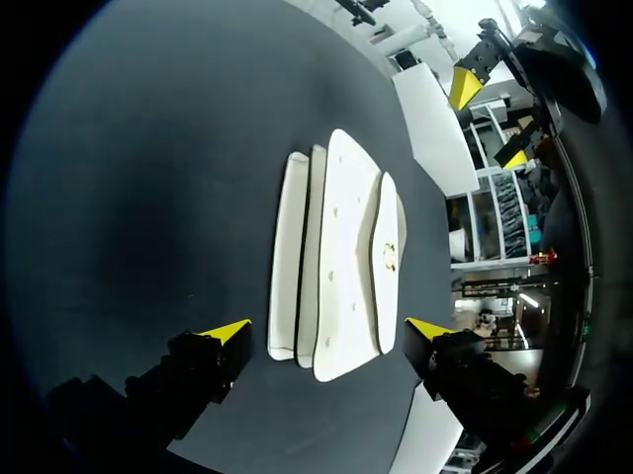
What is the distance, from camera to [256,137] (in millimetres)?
173

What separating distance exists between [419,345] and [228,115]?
0.226m

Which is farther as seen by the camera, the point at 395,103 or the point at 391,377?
the point at 395,103

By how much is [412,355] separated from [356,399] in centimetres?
21.3

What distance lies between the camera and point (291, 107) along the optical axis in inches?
8.12

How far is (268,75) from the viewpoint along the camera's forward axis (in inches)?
7.28

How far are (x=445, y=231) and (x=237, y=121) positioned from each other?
2.161 ft

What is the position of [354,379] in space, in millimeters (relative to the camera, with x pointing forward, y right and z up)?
(232, 37, -177)

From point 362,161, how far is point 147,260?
7.76 inches

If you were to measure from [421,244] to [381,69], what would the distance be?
1.825ft

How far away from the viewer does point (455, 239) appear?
2196mm

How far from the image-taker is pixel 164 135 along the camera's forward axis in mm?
111

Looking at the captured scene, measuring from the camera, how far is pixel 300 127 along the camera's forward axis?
0.699ft

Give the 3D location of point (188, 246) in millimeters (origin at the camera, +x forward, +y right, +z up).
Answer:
(126, -98, -1)

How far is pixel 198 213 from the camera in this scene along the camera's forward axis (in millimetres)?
133

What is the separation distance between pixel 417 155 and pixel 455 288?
2301 millimetres

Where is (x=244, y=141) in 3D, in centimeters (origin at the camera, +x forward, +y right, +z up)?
(16.4, -7.5, 9.4)

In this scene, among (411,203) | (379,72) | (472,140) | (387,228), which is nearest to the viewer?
(387,228)

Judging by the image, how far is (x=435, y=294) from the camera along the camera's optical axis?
481mm

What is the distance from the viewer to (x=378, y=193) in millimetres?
201

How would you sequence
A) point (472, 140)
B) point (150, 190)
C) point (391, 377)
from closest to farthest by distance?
point (150, 190), point (391, 377), point (472, 140)

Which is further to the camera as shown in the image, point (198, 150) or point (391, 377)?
point (391, 377)
